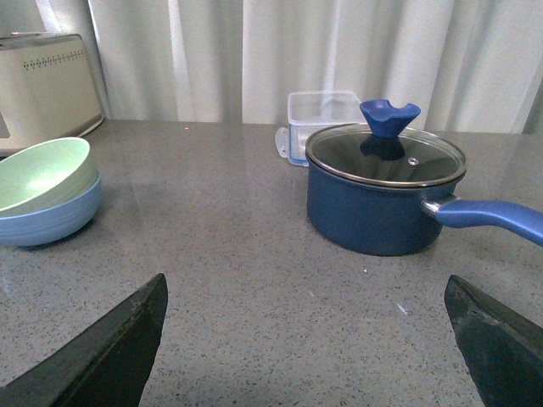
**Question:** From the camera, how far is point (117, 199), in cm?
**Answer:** 45.4 cm

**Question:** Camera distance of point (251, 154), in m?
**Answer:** 0.588 m

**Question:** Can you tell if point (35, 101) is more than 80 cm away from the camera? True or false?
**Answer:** false

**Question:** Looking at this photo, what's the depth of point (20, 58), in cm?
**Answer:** 51.6 cm

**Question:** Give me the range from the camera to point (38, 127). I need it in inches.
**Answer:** 22.1 in

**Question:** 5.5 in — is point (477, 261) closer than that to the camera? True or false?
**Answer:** false

